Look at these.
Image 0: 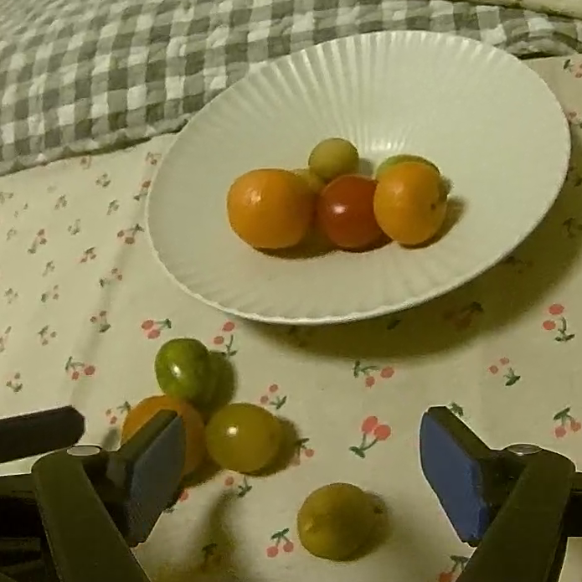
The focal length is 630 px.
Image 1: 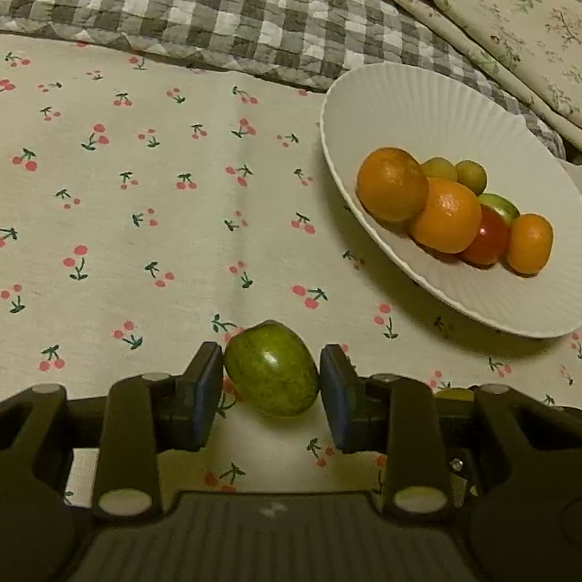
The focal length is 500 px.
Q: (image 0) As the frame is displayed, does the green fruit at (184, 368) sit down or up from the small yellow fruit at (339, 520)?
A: up
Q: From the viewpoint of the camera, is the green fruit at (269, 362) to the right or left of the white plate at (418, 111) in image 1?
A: left
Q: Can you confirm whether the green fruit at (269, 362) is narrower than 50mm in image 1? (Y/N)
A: Y
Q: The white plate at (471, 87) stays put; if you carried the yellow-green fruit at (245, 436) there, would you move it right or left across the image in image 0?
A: right
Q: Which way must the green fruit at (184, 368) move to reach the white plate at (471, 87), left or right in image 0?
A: right
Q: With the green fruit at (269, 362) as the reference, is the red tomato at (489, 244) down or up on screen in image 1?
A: up
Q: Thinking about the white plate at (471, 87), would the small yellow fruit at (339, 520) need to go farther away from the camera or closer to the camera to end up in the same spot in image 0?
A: farther
